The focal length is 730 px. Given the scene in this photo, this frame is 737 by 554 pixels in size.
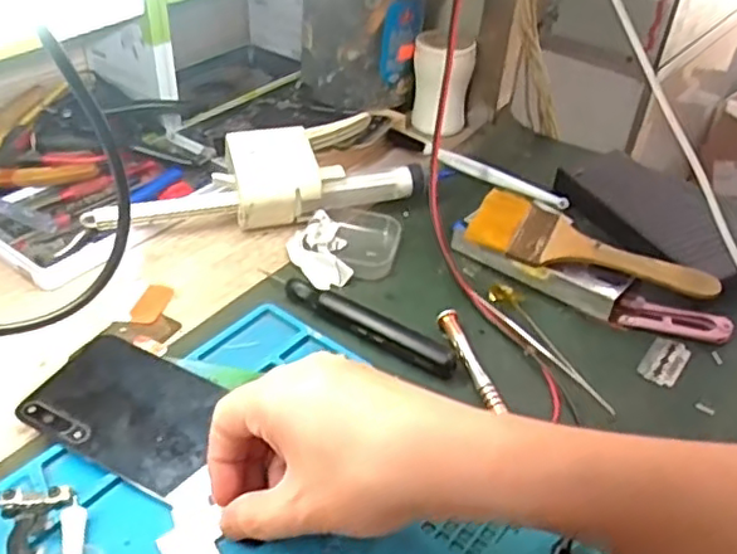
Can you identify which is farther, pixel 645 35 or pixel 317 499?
pixel 645 35

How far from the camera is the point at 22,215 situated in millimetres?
518

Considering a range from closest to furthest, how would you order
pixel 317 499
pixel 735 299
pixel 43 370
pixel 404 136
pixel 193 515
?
pixel 317 499
pixel 193 515
pixel 43 370
pixel 735 299
pixel 404 136

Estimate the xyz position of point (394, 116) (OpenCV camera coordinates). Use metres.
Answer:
(0.023, -0.146, 0.662)

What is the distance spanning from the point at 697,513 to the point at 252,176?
0.36m

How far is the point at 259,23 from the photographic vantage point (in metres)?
0.79

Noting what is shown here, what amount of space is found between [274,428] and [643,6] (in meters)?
1.16

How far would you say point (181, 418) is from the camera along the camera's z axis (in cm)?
38.8

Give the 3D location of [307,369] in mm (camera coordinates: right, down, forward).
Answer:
(-26, 40, 311)

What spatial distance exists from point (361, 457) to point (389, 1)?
0.45 m

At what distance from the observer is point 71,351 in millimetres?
440

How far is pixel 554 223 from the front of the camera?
511mm

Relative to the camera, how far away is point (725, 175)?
7.098 feet

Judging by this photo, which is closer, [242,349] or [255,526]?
[255,526]

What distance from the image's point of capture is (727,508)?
0.27 meters

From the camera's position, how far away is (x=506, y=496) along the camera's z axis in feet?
0.88

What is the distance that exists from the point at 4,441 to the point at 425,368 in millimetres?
235

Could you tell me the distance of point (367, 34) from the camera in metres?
0.64

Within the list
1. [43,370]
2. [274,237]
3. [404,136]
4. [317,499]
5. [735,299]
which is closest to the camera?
[317,499]

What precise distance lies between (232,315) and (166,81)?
0.25m

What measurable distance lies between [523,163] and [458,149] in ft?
0.20

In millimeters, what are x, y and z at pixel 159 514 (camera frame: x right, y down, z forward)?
(-100, 113, 348)
